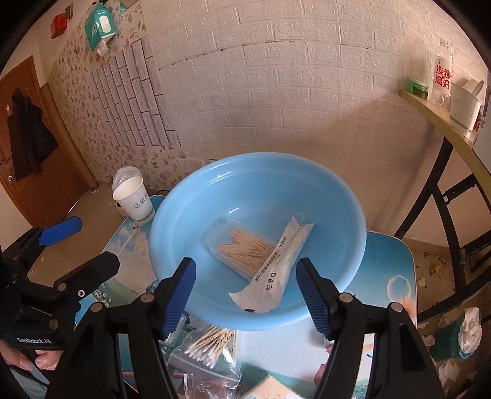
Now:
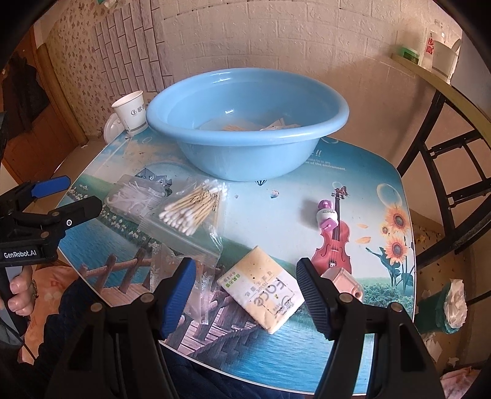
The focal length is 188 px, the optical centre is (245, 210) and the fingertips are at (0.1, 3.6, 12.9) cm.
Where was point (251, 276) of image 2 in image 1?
[265, 397]
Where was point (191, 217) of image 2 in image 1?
[213, 354]
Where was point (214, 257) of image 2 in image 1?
[235, 381]
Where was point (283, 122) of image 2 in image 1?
[295, 223]
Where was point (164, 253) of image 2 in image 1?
[193, 382]
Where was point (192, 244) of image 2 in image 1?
[215, 374]
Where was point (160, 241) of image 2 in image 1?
[189, 372]
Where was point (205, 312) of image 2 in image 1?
out of view
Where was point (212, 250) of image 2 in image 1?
[232, 377]
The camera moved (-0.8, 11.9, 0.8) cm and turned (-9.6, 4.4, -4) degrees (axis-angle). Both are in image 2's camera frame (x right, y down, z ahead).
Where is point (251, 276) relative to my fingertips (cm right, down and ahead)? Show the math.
In image 1: (265, 397)
Lens distortion: too large to triangulate
Depth by eye ≈ 14.4 cm
Right of the camera ≈ 0.5 cm
Down from the camera ≈ 5.3 cm
From the fingertips = (right, down, depth) - fingertips = (0.5, 5.3, 14.4) - (0.1, 3.6, 12.9) = (0.4, 1.7, 1.5) cm
Between the fingers? no
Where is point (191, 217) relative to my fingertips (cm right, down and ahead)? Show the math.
In image 1: (213, 354)
Lens distortion: too large to triangulate
Depth by eye ≈ 17.0 cm
Right of the camera = (x - centre x) * depth / focal length = (191 - 245) * 17.0 / 188 = -4.9 cm
Down from the camera = (y - centre y) * depth / focal length = (217 - 210) * 17.0 / 188 = 0.6 cm
From the fingertips = (right, down, depth) - fingertips = (-4.9, 0.6, 17.0) - (0.1, 3.6, 12.9) = (-5.0, -3.0, 4.1) cm
Between the fingers? no
